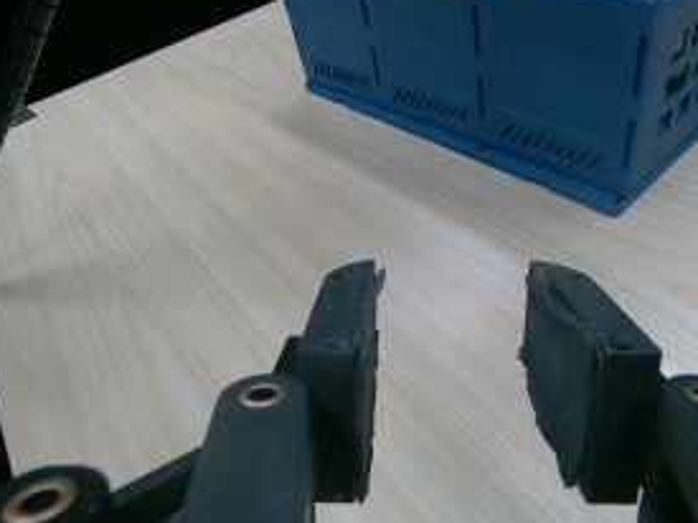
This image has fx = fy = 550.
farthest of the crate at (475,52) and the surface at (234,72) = The surface at (234,72)
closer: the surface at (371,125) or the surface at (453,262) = The surface at (453,262)
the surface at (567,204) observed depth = 10 in
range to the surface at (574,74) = 9 in
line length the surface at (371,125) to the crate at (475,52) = 4 in
